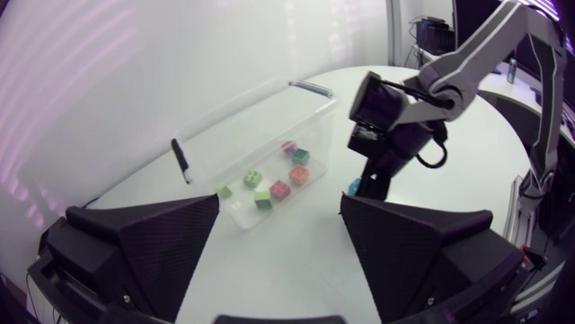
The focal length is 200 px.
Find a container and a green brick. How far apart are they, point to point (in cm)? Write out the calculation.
Container: at (272, 122), depth ≈ 48.1 cm
Green brick: at (252, 178), depth ≈ 30.6 cm
Gap across the image ≈ 10.8 cm
Depth gap = 48.1 - 30.6 = 17.5 cm
Total distance = √(gap across the image² + depth gap²) = √(10.8² + 17.5²) = 20.6 cm
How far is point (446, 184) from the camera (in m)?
0.329
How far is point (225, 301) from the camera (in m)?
0.260
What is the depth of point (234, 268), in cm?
30.9
